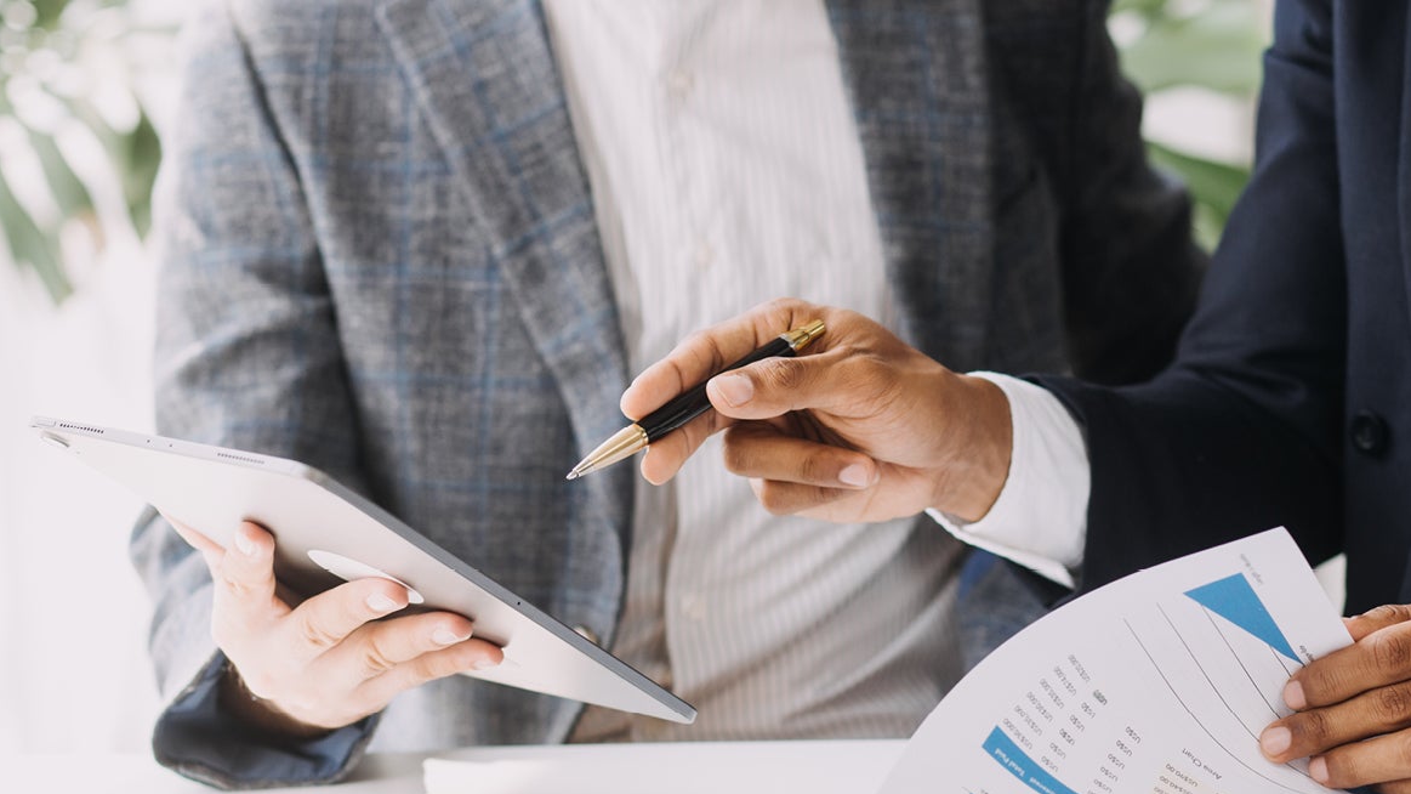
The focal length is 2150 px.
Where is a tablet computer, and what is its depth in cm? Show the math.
Pixel: (358, 549)
Edges: (37, 418), (692, 713)
Size in pixels = √((692 − 37)² + (713 − 418)²) = 718 px
True size ≈ 28.4 cm
Depth = focal length × true size / size in pixels = 2150 × 28.4 / 718 = 85.0 cm
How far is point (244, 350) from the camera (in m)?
1.198
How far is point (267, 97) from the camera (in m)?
1.223
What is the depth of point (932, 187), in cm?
126.1
